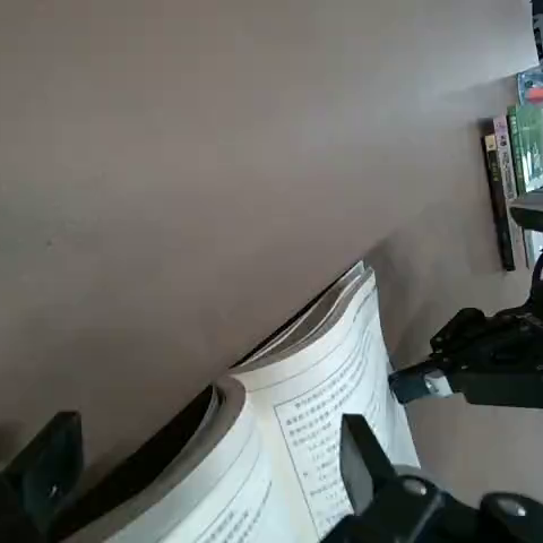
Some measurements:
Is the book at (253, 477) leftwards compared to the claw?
No.
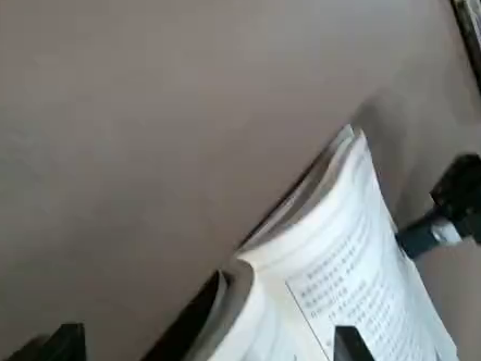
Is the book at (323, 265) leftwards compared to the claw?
No.
